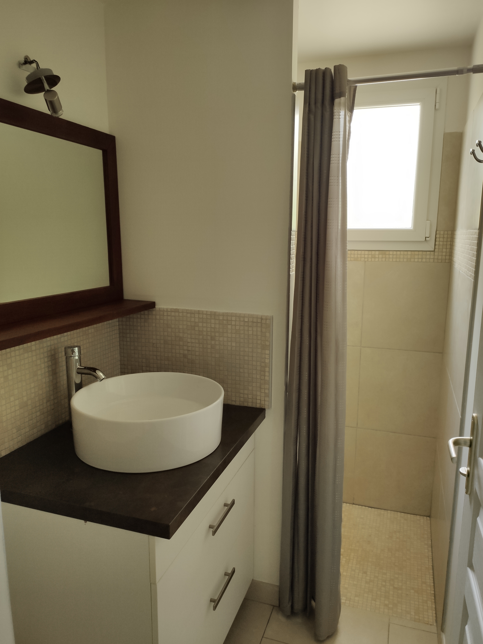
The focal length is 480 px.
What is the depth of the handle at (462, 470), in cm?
119.1
